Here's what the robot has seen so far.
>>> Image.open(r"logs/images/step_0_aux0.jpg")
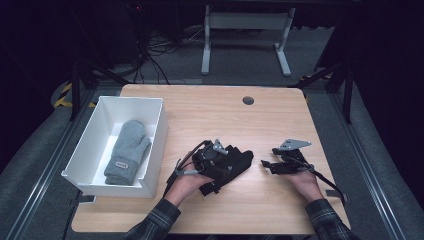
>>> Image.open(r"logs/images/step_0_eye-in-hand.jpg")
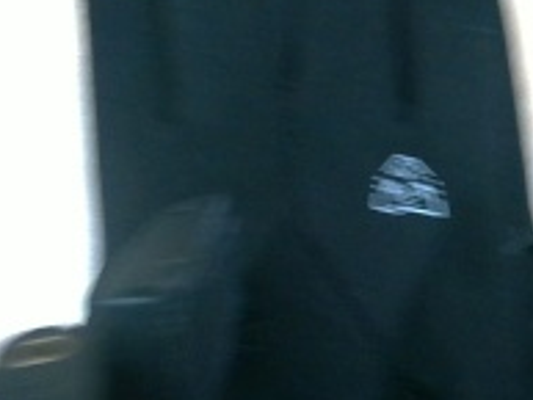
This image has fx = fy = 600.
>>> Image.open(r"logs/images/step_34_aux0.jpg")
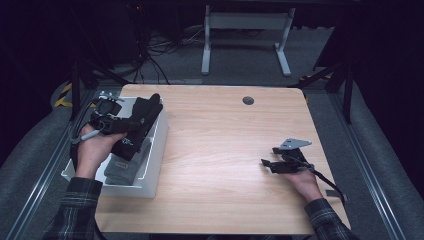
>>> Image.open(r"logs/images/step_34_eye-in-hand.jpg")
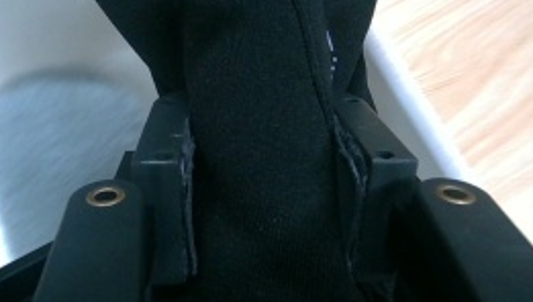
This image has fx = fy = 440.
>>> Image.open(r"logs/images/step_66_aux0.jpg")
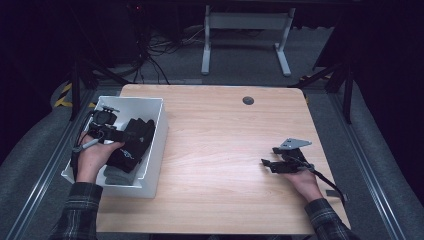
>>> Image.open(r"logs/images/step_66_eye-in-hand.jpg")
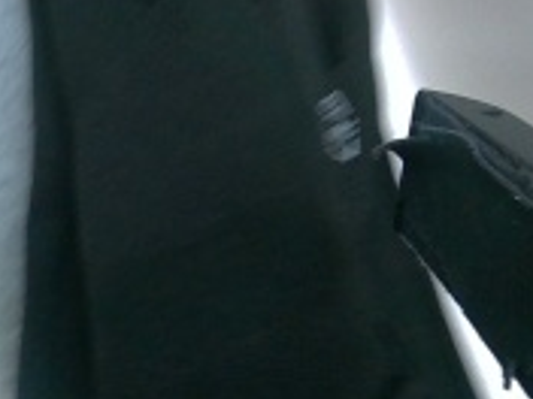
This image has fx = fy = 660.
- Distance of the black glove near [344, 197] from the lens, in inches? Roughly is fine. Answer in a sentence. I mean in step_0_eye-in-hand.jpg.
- The camera sees the black glove near [344, 197] at a depth of 5 inches.
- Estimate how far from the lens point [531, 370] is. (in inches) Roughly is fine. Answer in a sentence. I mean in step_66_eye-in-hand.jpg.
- The z-distance from the camera to point [531, 370] is 4 inches.
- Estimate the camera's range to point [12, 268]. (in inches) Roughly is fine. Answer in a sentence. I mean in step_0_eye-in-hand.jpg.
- In camera coordinates, point [12, 268] has a depth of 6 inches.
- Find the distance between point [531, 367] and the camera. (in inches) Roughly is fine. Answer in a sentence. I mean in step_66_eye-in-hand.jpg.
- From the lens, point [531, 367] is about 4 inches away.
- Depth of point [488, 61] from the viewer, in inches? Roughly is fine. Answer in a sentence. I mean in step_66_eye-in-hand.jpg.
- The estimated depth of point [488, 61] from the camera is 10 inches.
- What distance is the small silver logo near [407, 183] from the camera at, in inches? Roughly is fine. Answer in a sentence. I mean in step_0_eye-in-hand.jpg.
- The range from the camera to the small silver logo near [407, 183] is 6 inches.
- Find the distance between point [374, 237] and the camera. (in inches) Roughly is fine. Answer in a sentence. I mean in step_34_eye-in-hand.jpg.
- The distance from the camera to point [374, 237] comes out to 4 inches.
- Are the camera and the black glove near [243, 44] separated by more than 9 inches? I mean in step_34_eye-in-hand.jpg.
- no
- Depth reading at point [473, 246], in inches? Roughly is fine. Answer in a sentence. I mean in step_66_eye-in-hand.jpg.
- From the look of it, point [473, 246] is 4 inches from the camera.
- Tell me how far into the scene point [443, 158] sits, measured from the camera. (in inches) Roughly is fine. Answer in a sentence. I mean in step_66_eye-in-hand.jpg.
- The z-distance from the camera to point [443, 158] is 4 inches.
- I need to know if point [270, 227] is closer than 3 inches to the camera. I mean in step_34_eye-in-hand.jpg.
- no
